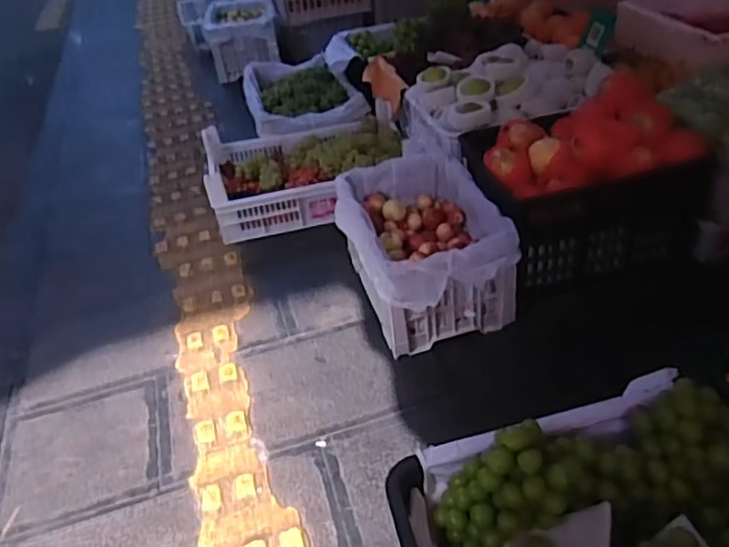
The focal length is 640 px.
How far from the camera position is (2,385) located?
142.8 centimetres

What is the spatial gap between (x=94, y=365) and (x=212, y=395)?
31.7 centimetres

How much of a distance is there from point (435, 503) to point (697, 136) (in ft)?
3.39

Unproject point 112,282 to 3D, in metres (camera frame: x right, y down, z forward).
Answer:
(-0.644, 0.022, 1.683)

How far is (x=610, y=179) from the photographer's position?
127.3 cm

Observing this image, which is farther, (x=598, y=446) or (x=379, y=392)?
(x=379, y=392)

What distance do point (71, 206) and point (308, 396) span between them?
3.871 ft

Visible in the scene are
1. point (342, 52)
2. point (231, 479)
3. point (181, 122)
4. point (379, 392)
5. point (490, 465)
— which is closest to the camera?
point (490, 465)

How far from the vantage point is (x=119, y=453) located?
1.24 metres

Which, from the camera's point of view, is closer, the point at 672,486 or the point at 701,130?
the point at 672,486

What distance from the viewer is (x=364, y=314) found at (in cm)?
143.9

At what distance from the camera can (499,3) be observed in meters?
2.21

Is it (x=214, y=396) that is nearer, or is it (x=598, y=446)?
(x=598, y=446)

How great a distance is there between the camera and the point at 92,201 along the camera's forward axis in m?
2.04

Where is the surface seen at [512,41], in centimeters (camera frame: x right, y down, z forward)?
(43.2, -67.7, 183.8)

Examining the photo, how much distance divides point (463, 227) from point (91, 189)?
1280 millimetres

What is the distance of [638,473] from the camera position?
81.1 cm

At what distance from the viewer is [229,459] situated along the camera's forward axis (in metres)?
1.19

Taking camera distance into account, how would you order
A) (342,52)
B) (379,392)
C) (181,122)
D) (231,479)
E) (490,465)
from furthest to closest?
(181,122)
(342,52)
(379,392)
(231,479)
(490,465)

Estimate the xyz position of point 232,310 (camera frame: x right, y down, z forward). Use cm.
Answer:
(-30.6, 8.6, 151.4)

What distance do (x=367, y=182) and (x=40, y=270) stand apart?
92.9 centimetres

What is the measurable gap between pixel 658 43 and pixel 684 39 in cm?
7.4

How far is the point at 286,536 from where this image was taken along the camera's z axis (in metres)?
1.05
